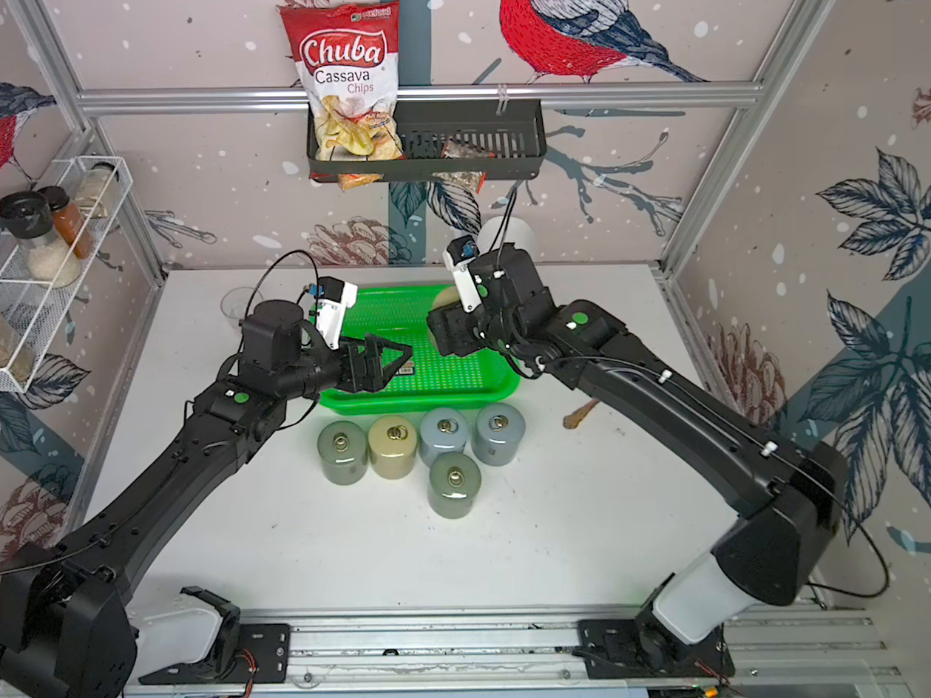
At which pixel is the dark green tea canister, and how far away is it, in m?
(342, 445), 0.848 m
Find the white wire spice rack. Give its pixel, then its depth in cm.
(92, 191), 85.4 cm
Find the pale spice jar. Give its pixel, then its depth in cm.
(95, 194), 85.1 cm
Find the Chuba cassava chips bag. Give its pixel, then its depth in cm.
(357, 117), 87.5 cm
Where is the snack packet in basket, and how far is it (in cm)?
(452, 149), 92.5 cm
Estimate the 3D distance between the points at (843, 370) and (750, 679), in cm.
45.8
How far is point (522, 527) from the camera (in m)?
0.860
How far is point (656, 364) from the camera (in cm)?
51.0
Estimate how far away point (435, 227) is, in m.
1.205
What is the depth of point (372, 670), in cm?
73.4
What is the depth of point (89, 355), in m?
1.005
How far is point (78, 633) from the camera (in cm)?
39.0
